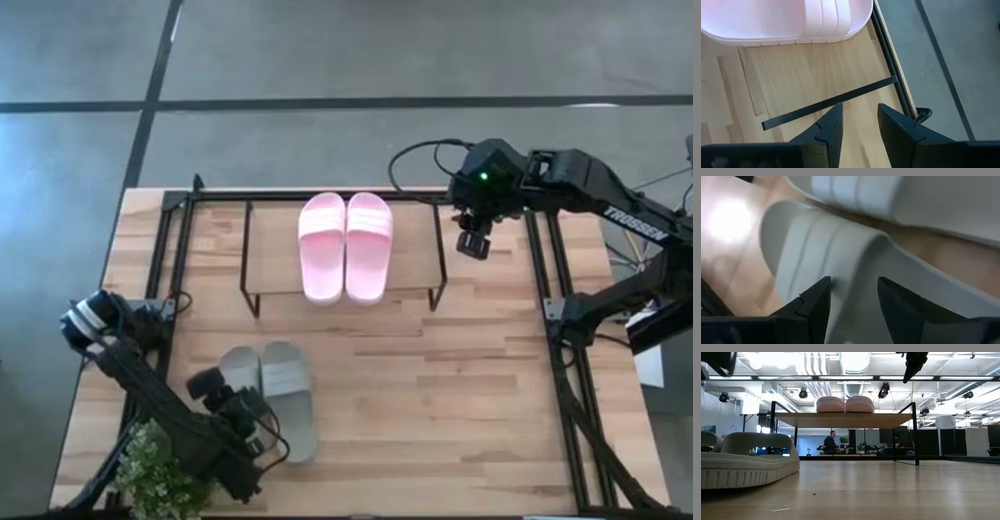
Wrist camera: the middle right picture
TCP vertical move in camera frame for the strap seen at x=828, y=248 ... Up.
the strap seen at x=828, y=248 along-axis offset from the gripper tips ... 0.017 m.
